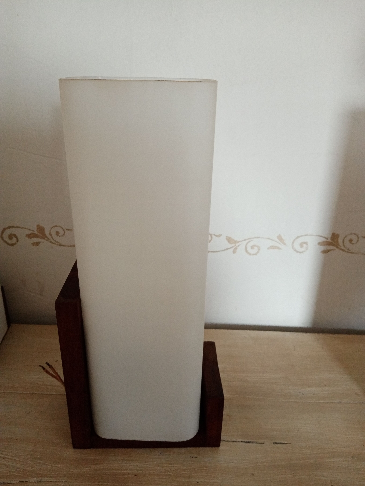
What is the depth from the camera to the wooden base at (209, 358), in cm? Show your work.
Edges: (76, 261), (76, 448)
Physical size parallel to the image plane ≈ 20.8 cm
Size in the image = 448 - 261 = 187 px
Focal length ≈ 370 px
Distance from the camera = focal length × physical size / size in the image = 370 × 20.8 / 187 = 41.2 cm
